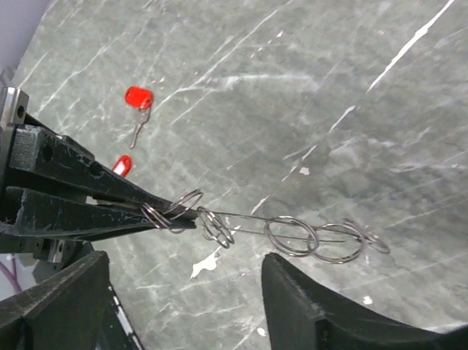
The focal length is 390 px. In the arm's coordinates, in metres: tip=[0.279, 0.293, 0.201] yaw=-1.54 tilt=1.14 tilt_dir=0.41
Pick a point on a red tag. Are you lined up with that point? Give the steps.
Red tag: at (139, 97)
Spot straight below the gripper: (346, 262)
Offset right in the picture ≈ -0.225 m
Offset up in the picture ≈ 0.190 m
Picture right, in the arm's axes = (cos(yaw), sin(yaw)) = (cos(-1.54), sin(-1.54)) = (0.031, -1.000)
Picture up, in the arm's axes = (-sin(yaw), cos(yaw)) = (1.000, 0.031)
Move = offset right × picture right + offset up × picture up = -0.225 × (0.031, -1.000) + 0.190 × (1.000, 0.031) = (0.183, 0.231) m
Target = tip + move = (0.279, 0.293) + (0.183, 0.231) = (0.462, 0.524) m
Distance to move = √(0.183² + 0.231²) = 0.295 m
Lined up (within 0.02 m)? 0.295 ≥ 0.02, so no
